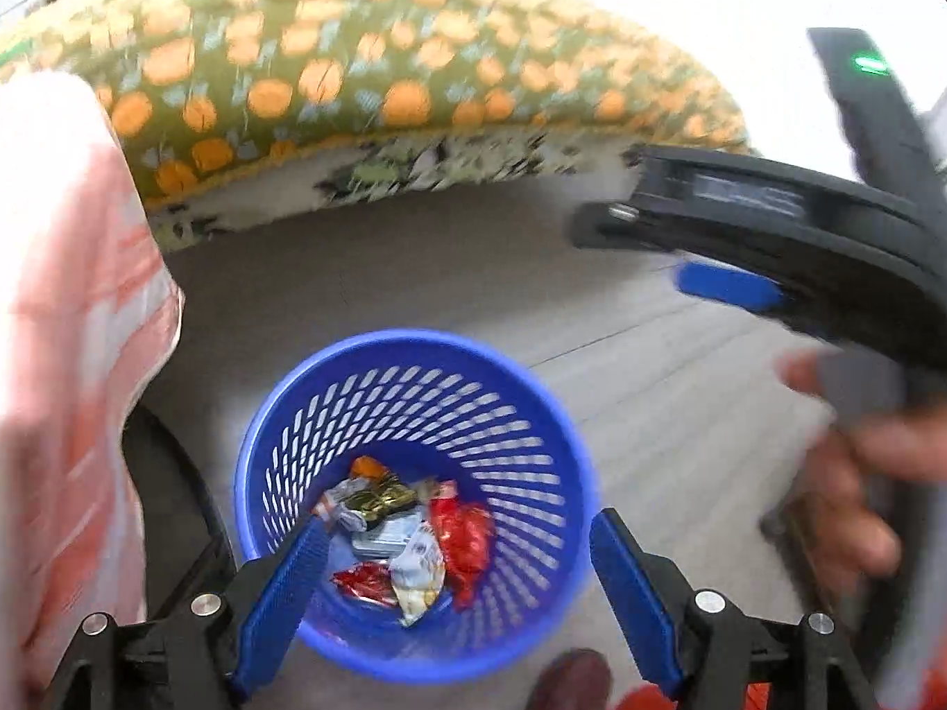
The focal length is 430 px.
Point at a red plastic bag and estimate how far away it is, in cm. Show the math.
Pixel: (463, 525)
Edges: (450, 481), (477, 580)
Span in pixels = √((477 − 450)² + (580 − 481)²) = 103 px
Physical span ≈ 11.8 cm
Depth = focal length × physical span / span in pixels = 430 × 11.8 / 103 = 49.3 cm
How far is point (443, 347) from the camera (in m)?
0.334
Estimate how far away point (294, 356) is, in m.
0.577
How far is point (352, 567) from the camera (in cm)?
44.1
